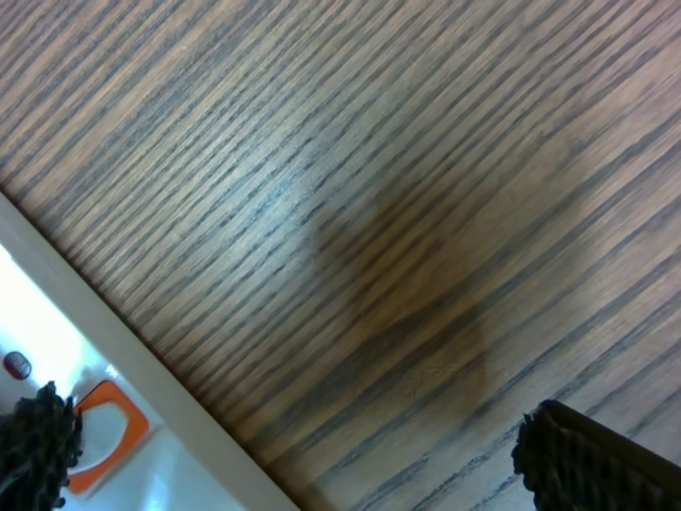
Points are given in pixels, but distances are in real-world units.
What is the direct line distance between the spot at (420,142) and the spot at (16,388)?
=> approx 0.109 meters
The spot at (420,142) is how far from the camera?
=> That's 0.115 meters.
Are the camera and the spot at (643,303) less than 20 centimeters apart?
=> yes
